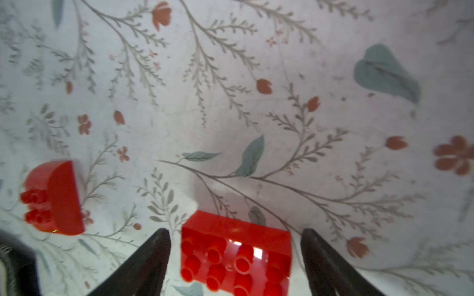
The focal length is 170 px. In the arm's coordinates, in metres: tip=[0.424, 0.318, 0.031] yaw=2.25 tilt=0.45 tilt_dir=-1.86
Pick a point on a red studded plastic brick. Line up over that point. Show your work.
Red studded plastic brick: at (236, 256)
Where the gripper would land: (236, 239)
Offset right in the image ~ 0.002 m
Offset up in the image ~ -0.005 m
Image right, in the arm's axes = (cos(yaw), sin(yaw)) = (cos(2.25), sin(2.25)) = (-0.628, 0.778)
Image up, in the arm's axes = (-sin(yaw), cos(yaw)) = (-0.778, -0.628)
Move = offset right * image right + offset up * image up = 0.002 * (-0.628, 0.778) + (-0.005) * (-0.778, -0.628) = (0.003, 0.005) m
New position = tip + move = (0.424, 0.318) + (0.003, 0.005) = (0.427, 0.323) m
Distance to move = sqrt(0.003**2 + 0.005**2) = 0.006 m
Already lined up (within 0.02 m)? 0.006 < 0.02, so yes
